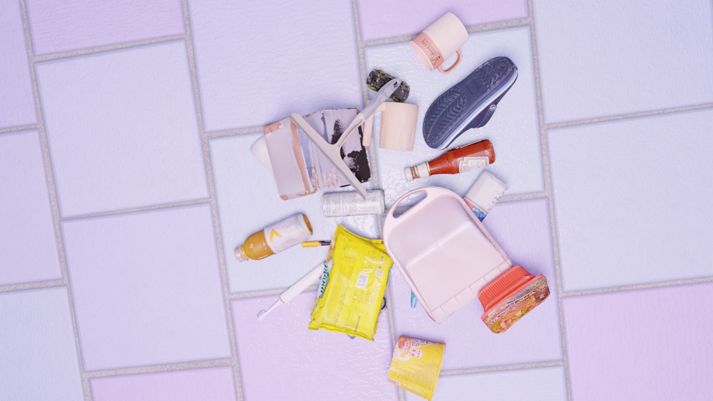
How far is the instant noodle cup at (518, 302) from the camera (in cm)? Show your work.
Opposite edges: (482, 320), (541, 274)
Actual size ≈ 17.0 cm
Size in the image = √((541 − 482)² + (320 − 274)²) = 75 px
Focal length ≈ 510 px
Depth = focal length × actual size / size in the image = 510 × 17.0 / 75 = 115.6 cm
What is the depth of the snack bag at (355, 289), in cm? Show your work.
Opposite edges: (366, 238), (340, 332)
Actual size ≈ 22.5 cm
Size in the image = √((366 − 340)² + (332 − 238)²) = 98 px
Depth = focal length × actual size / size in the image = 510 × 22.5 / 98 = 117.1 cm
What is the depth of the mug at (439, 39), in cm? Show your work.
Opposite edges: (420, 62), (465, 27)
Actual size ≈ 12.8 cm
Size in the image = √((465 − 420)² + (62 − 27)²) = 57 px
Depth = focal length × actual size / size in the image = 510 × 12.8 / 57 = 114.5 cm
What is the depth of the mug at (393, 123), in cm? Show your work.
Opposite edges: (363, 126), (416, 126)
Actual size ≈ 12.0 cm
Size in the image = 416 − 363 = 53 px
Depth = focal length × actual size / size in the image = 510 × 12.0 / 53 = 115.5 cm
